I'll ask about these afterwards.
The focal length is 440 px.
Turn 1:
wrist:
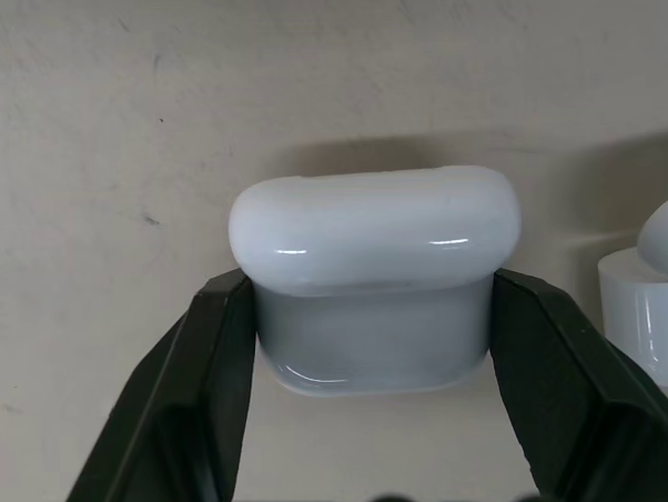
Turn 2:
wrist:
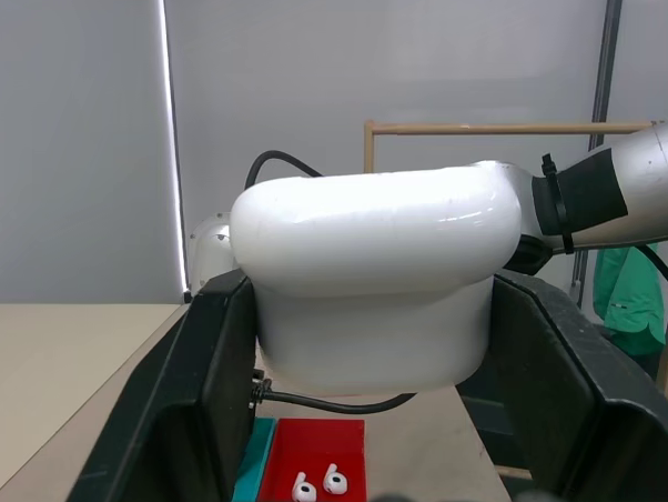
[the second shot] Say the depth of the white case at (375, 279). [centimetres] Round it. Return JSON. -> {"result_cm": 8}
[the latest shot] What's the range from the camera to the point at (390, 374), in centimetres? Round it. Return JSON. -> {"result_cm": 9}
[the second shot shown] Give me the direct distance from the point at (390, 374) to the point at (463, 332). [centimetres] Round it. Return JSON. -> {"result_cm": 2}
